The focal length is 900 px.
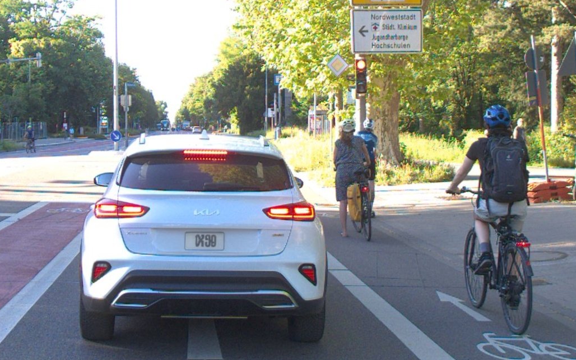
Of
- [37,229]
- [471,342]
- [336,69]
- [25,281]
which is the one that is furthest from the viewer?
[336,69]

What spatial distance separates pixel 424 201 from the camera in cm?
1881

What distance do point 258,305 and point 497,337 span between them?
6.92ft

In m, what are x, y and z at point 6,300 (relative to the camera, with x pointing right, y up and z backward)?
(-2.54, -1.04, -8.07)

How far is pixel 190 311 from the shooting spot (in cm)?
604

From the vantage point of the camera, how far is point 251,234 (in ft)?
19.9

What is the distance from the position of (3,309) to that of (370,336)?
10.1 ft

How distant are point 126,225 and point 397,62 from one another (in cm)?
2060

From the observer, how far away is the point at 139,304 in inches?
238

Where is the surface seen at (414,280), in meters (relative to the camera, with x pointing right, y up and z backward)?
(1.34, -1.01, -9.87)

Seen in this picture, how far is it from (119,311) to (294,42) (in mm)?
18479

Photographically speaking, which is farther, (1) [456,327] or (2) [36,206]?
(2) [36,206]

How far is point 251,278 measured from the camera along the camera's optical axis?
6.13 m

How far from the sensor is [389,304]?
841 centimetres

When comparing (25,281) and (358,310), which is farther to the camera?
(25,281)

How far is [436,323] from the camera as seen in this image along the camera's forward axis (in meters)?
7.61

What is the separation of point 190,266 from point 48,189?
16842 mm

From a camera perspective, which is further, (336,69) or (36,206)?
(336,69)

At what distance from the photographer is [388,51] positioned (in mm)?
22484

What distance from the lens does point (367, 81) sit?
26.3 meters

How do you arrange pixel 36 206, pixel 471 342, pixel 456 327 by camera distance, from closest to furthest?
pixel 471 342 → pixel 456 327 → pixel 36 206

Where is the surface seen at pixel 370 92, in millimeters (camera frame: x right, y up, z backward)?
(2272, 2313, -25179)

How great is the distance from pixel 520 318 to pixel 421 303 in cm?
120
